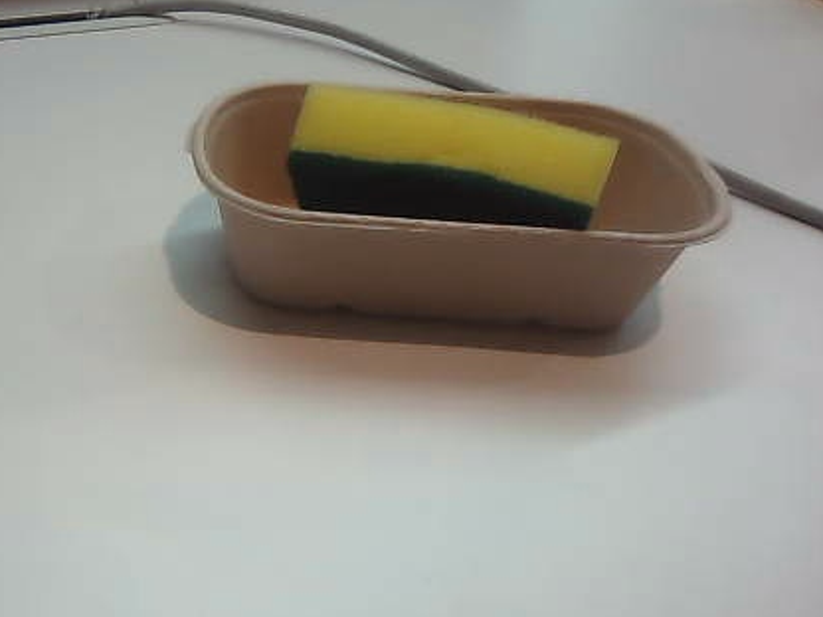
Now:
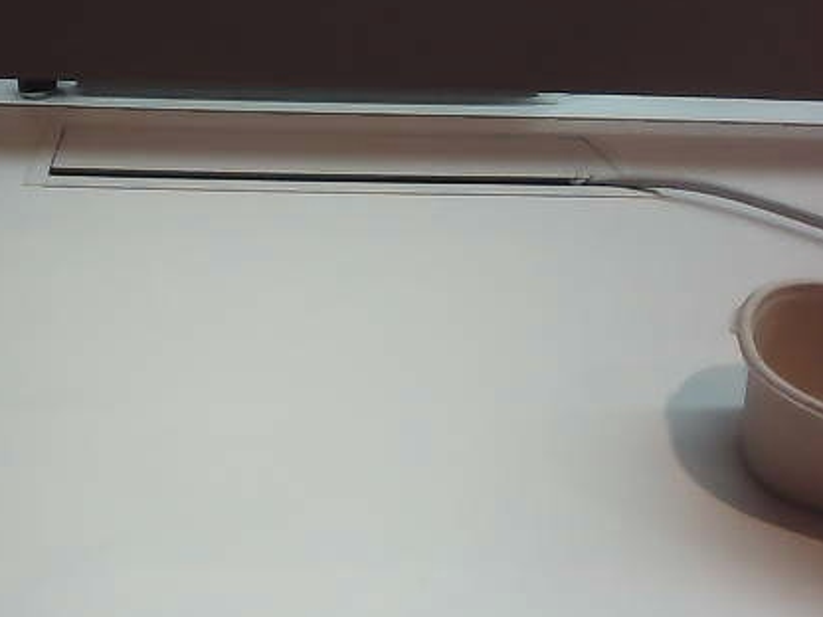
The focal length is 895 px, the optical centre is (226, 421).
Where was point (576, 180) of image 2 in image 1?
[91, 15]
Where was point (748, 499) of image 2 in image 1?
[240, 313]
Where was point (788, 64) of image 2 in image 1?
out of view
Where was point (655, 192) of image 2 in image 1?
[171, 18]
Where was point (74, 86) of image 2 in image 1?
out of view
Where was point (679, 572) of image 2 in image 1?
[171, 401]
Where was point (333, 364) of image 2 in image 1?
out of view
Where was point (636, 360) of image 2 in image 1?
[142, 196]
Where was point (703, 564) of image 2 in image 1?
[194, 388]
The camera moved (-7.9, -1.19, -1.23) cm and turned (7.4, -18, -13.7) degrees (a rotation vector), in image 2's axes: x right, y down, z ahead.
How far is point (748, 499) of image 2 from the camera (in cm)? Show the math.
Match in image 1: (240, 313)
Lens distortion: small
Without the rotation = (240, 313) rotated by (-7.4, 18, 13.7) degrees = (542, 468)
Disparity in x = 542 - 748 = -206 px
Pixels from centre = 542 - 226 = 316 px
Depth = (focal length · move right - pixels from centre · move ahead) / disparity = (895 · (-7.9) - 316 · (-1.23)) / (-206) = (-7070.5 - (-388.68)) / (-206) = -6681.82 / (-206) = 32.4 cm
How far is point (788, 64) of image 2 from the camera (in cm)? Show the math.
Match in image 1: out of view, so can't triangulate
Depth by eye ≈ 63.4 cm
